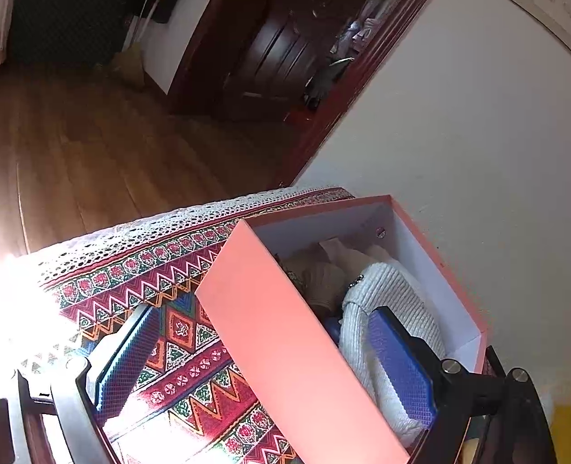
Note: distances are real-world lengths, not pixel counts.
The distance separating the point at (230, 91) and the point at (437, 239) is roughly 144.8 centimeters.
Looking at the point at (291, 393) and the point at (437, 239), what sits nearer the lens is the point at (291, 393).
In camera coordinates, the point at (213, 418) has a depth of 21.1 centimeters.
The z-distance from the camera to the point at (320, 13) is 140.8 centimeters.
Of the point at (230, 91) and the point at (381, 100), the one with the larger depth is the point at (230, 91).
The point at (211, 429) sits 20.1 centimeters from the camera.
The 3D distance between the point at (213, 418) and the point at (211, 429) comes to 1.2 centimeters.
